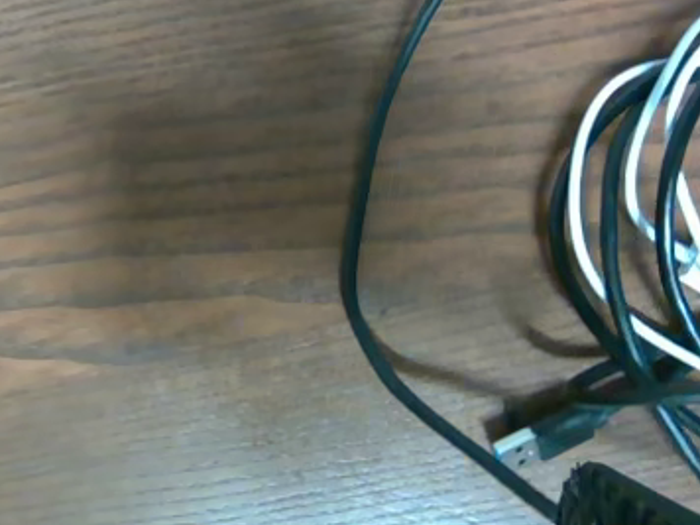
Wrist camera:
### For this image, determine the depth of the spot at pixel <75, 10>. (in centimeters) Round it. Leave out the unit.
22

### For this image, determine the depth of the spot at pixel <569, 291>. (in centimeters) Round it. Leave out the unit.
21

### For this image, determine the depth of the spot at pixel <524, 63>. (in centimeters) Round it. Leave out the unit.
22

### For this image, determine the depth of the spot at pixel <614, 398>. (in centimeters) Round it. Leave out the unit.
21

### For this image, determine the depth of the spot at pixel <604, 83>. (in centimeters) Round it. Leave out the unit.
23

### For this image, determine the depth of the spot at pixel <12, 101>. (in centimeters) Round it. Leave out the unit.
21

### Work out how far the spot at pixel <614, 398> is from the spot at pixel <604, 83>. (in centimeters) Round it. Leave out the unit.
10

